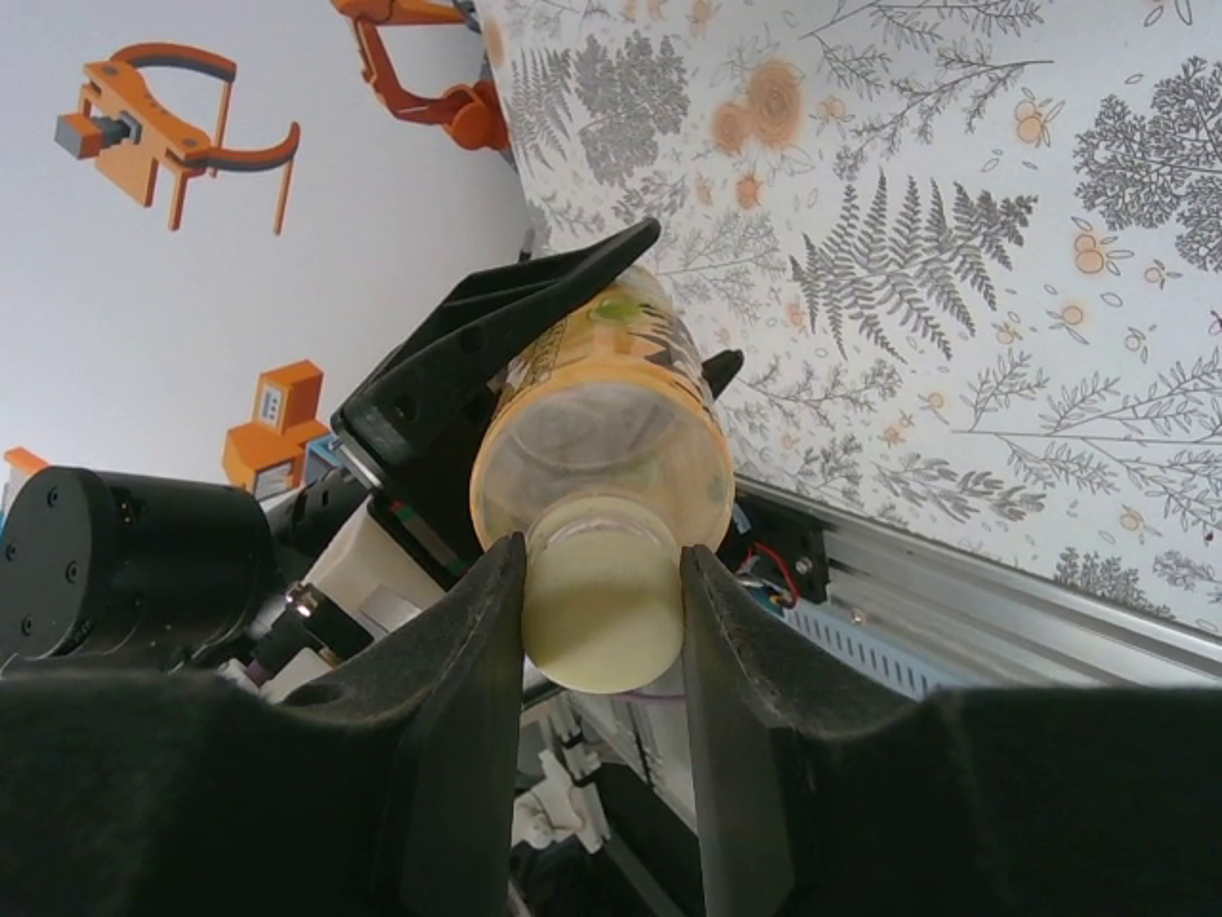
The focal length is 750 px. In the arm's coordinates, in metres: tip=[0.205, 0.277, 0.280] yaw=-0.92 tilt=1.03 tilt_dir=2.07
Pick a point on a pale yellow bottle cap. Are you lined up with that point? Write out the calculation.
Pale yellow bottle cap: pixel (608, 612)
Spot straight below the gripper: right of the image
Gap right in the image ~ 0.016 m, ignoring height (the point only appears left of the landing spot because of the viewpoint)
Gap up in the image ~ 0.004 m
Image right, in the arm's axes = (cos(yaw), sin(yaw)) = (cos(-0.92), sin(-0.92)) = (0.606, -0.796)
Image up, in the arm's axes = (-sin(yaw), cos(yaw)) = (0.796, 0.606)
Move = gap right * image right + gap up * image up = 0.016 * (0.606, -0.796) + 0.004 * (0.796, 0.606) = (0.013, -0.010) m
Target = tip + move = (0.205, 0.277) + (0.013, -0.010) = (0.218, 0.267) m
Length of the move = sqrt(0.013**2 + (-0.010)**2) = 0.016 m
Lined up (within 0.02 m)? 0.016 < 0.02, so yes
